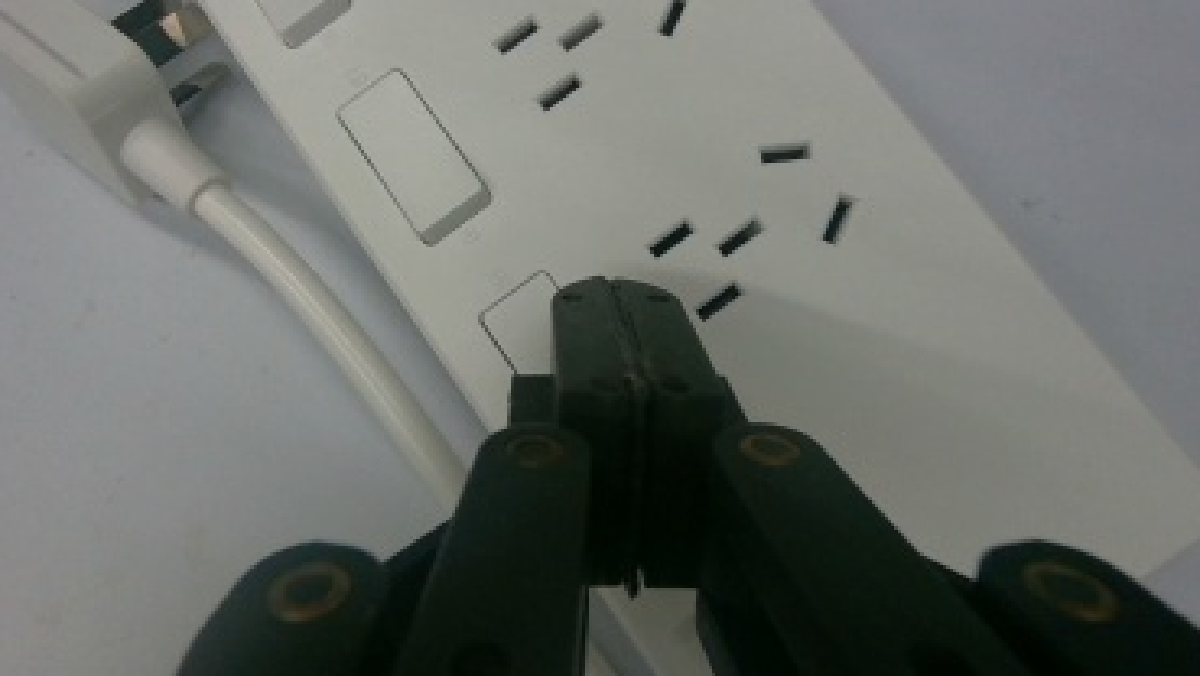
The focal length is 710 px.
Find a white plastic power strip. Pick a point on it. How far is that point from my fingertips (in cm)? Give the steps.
Where the fingertips would meet: pixel (604, 339), depth ≈ 11.2 cm
White plastic power strip: pixel (577, 102), depth ≈ 11.9 cm
Forward = object depth − fingertip depth = 11.9 − 11.2 = 0.7 cm
Right of the fingertips ≈ -0.4 cm
Down from the fingertips ≈ -4.0 cm
Total distance = √(forward² + right² + down²) = √(0.7² + (-0.4)² + (-4.0)²) = 4.1 cm
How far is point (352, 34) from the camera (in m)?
0.12
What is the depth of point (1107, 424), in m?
0.11
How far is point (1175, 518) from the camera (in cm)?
10.4
